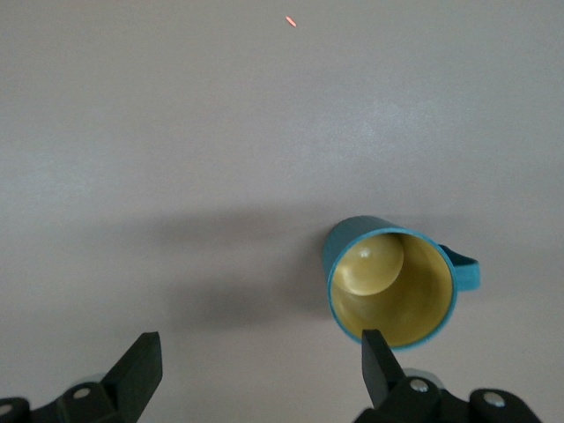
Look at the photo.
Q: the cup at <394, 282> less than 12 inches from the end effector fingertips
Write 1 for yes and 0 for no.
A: 1
